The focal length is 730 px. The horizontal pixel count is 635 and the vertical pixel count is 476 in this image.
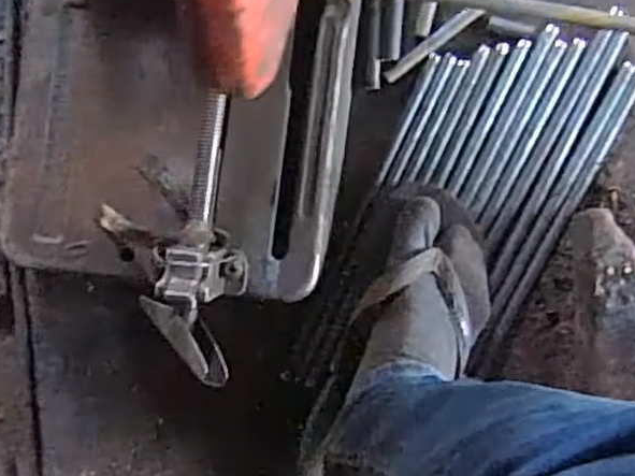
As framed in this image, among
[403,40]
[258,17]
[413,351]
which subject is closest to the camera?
[258,17]

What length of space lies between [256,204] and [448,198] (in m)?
0.167

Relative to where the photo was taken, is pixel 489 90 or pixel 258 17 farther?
pixel 489 90

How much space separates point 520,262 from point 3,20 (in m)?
0.500

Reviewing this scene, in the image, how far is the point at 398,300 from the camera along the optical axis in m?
0.566

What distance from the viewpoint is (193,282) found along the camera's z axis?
0.513 m

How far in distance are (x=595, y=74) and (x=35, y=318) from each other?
20.97 inches

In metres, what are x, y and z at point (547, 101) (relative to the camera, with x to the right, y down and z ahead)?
(0.200, -0.119, 0.618)

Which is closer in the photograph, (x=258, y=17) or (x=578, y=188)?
(x=258, y=17)

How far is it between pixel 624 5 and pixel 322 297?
36.6cm

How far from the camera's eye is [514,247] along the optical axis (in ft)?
2.047

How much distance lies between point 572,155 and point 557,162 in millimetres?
15

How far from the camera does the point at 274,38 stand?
0.239 meters

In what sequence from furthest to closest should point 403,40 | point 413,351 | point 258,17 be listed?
point 403,40 → point 413,351 → point 258,17

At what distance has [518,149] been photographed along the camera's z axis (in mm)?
620

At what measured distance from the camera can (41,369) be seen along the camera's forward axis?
650 millimetres

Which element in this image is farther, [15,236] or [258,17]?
[15,236]

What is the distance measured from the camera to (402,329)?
1.837 feet

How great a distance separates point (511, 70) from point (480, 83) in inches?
1.15

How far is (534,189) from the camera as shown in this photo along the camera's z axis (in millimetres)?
621

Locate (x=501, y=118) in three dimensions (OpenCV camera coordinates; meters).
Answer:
(0.160, -0.104, 0.621)

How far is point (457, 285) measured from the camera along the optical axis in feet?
1.910

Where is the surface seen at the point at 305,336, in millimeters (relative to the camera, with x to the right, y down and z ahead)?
(-10, 84, 633)
